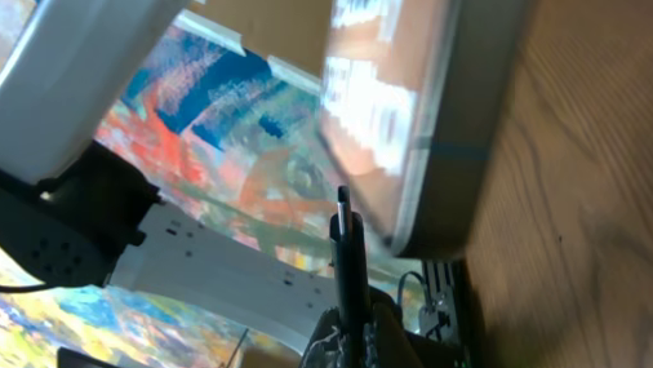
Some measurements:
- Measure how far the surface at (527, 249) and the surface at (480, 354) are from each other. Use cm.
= 12.0
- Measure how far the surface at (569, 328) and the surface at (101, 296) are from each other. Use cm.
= 142.3
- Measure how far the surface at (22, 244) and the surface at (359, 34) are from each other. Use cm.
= 29.5
